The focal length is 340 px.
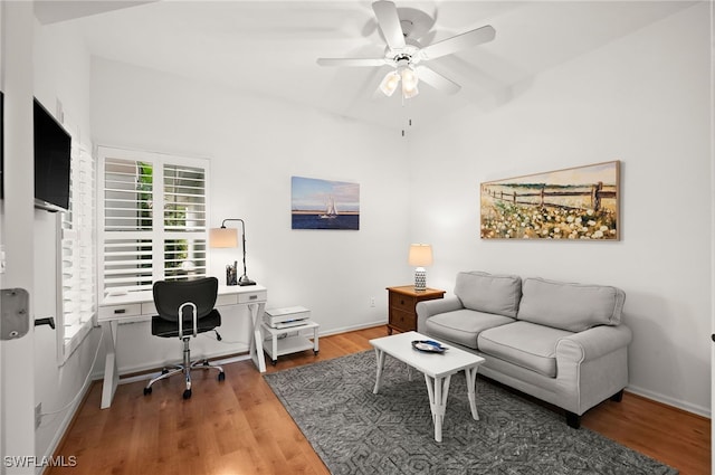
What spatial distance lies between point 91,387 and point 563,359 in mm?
3629

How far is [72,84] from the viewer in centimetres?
238

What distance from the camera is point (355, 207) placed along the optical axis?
4395 millimetres

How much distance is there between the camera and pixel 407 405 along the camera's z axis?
247 cm

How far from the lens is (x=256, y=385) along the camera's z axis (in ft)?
9.43

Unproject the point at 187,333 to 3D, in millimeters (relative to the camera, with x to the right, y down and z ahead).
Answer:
(-1326, 748, 2625)

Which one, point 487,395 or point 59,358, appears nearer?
point 59,358

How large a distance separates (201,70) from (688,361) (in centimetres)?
459

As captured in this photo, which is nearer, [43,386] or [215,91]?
[43,386]

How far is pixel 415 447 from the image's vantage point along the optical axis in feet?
6.55

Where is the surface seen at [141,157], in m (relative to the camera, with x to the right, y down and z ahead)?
(-1.97, -0.73, 3.07)

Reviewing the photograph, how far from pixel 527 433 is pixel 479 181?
258cm

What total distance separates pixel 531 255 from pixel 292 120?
298 centimetres

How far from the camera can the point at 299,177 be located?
13.0 ft

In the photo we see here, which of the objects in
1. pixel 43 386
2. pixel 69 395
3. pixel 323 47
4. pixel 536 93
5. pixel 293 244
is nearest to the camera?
pixel 43 386

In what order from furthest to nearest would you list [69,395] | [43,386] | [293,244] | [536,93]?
[293,244] > [536,93] > [69,395] > [43,386]

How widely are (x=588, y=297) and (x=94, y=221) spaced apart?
4.11 metres

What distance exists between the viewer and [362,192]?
448cm

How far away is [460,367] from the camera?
215cm

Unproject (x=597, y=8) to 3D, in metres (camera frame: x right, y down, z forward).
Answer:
(1.67, -1.59, 2.35)

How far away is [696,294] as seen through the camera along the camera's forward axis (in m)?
2.36

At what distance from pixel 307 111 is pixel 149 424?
3361 millimetres

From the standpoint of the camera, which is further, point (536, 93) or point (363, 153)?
point (363, 153)
